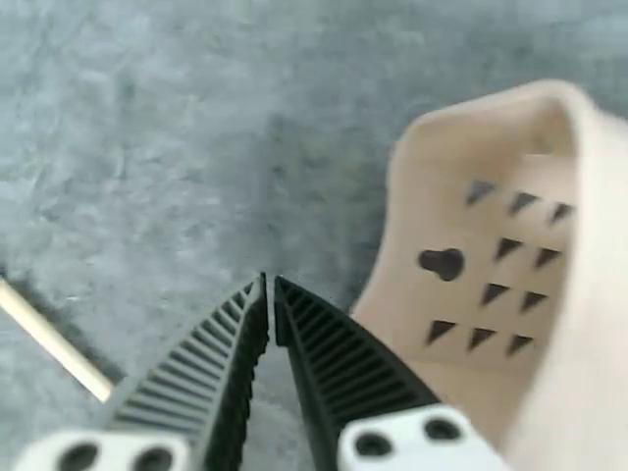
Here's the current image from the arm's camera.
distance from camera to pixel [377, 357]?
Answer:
0.094 m
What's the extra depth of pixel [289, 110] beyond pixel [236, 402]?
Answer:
0.034 m
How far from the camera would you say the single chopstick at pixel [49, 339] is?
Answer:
0.138 m
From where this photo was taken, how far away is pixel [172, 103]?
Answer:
0.129 m
